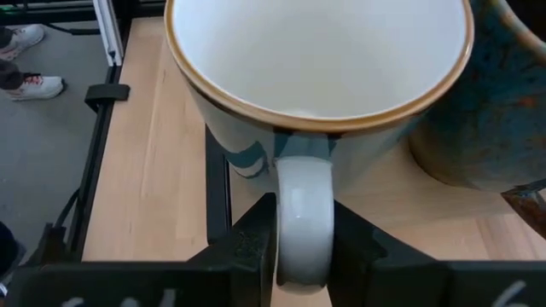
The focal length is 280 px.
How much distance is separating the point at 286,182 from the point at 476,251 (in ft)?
1.076

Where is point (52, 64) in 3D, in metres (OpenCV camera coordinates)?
(-1.201, -0.493, 1.487)

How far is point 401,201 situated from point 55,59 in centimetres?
192.4

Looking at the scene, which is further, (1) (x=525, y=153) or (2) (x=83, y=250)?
(2) (x=83, y=250)

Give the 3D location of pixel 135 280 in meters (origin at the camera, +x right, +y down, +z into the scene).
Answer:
(-0.017, 0.016, 0.035)

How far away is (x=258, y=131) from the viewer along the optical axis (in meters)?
0.078

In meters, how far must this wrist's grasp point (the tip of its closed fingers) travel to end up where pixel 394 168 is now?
0.110

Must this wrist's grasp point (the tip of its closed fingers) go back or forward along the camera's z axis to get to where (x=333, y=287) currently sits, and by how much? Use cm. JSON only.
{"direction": "back", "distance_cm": 2.3}

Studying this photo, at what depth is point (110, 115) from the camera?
1.279ft

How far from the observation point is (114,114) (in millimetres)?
390

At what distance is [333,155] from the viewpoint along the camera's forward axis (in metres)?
0.084

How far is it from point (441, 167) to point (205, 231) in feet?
0.816

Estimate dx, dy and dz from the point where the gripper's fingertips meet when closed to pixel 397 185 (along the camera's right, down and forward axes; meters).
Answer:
(0.072, 0.002, 0.076)

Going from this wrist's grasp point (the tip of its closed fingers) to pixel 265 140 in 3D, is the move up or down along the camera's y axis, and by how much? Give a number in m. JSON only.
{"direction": "up", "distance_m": 0.023}

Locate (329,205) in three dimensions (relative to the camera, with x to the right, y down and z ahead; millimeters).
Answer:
(16, 14, 78)

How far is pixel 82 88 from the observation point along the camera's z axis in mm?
1414

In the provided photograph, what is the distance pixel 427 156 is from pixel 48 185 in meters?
1.479

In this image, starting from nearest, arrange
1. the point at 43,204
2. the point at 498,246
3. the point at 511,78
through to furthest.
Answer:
the point at 511,78 < the point at 498,246 < the point at 43,204

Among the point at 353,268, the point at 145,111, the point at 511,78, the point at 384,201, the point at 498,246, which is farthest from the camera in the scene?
the point at 145,111

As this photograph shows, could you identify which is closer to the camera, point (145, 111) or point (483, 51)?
point (483, 51)

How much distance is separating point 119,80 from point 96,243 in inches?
9.45

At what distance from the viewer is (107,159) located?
35.9 centimetres

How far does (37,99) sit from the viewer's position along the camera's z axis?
1380 mm

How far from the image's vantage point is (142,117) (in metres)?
0.387

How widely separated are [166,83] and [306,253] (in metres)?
0.402

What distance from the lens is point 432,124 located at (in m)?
0.152

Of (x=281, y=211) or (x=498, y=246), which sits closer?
(x=281, y=211)
